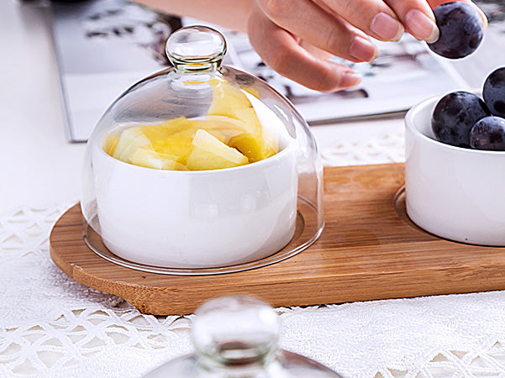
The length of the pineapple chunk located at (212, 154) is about 2.6 cm.
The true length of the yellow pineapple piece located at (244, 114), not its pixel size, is 4.4 cm.
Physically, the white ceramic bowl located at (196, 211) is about 9.0 cm in length.
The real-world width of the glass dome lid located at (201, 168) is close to 10.9 cm.
